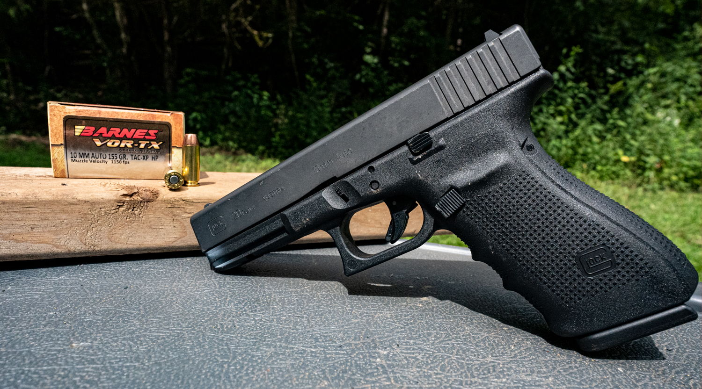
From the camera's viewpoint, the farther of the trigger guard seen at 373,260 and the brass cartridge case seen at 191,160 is the brass cartridge case.
